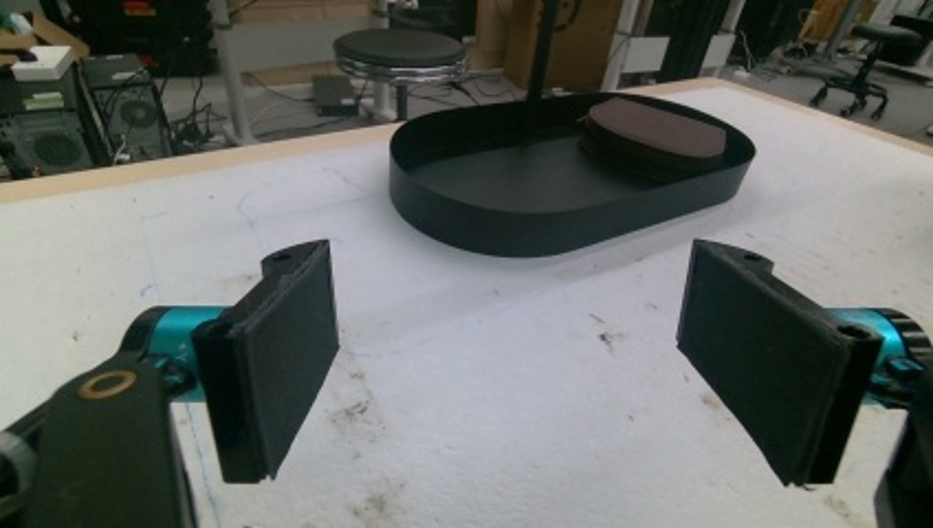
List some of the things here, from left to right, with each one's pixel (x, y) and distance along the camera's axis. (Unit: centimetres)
1. cardboard box: [45, 34]; 171.2 cm
2. black computer tower: [47, 128]; 105.3 cm
3. black computer tower: [124, 95]; 125.7 cm
4. round black stool: [397, 58]; 102.6 cm
5. black oval tray: [472, 179]; 34.2 cm
6. cardboard box: [582, 40]; 256.2 cm
7. dark brown pouch: [654, 144]; 35.8 cm
8. round black stool: [879, 36]; 310.1 cm

